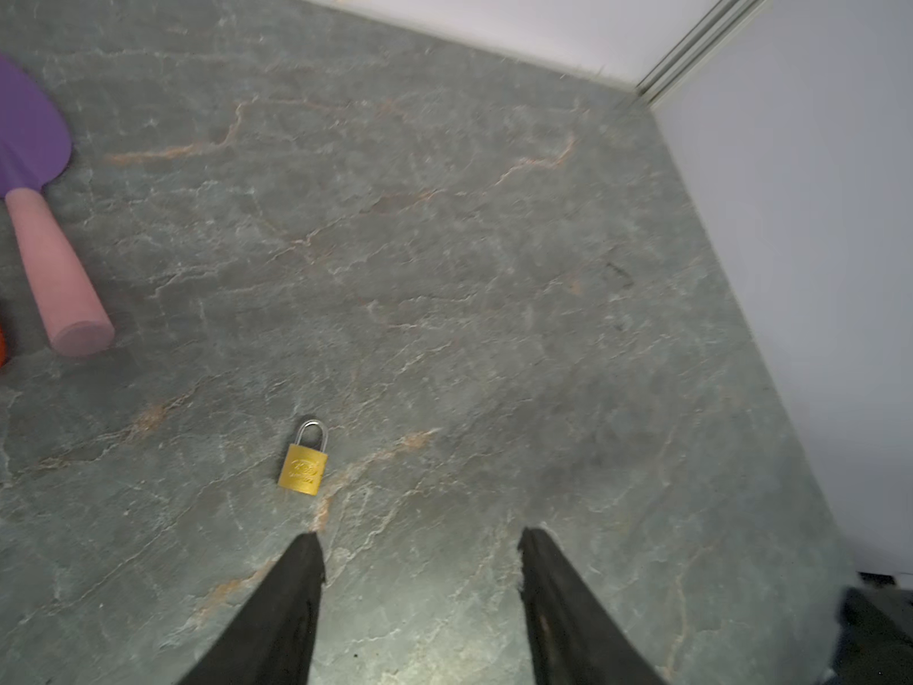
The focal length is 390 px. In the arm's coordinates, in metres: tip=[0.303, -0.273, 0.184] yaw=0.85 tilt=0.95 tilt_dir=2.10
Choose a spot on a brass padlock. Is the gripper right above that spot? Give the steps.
Brass padlock: at (303, 468)
Spot straight below the gripper: (299, 535)
Offset right in the picture ≈ -0.003 m
Offset up in the picture ≈ 0.036 m
Picture right, in the arm's axes = (cos(yaw), sin(yaw)) = (cos(0.85), sin(0.85)) = (0.660, 0.751)
Picture up, in the arm's axes = (-sin(yaw), cos(yaw)) = (-0.751, 0.660)
Move = offset right * picture right + offset up * picture up = -0.003 * (0.660, 0.751) + 0.036 * (-0.751, 0.660) = (-0.029, 0.022) m
New position = tip + move = (0.303, -0.273) + (-0.029, 0.022) = (0.274, -0.251) m
Distance to move = sqrt((-0.029)^2 + 0.022^2) = 0.036 m
Lined up (within 0.02 m)? 0.036 >= 0.02, so no
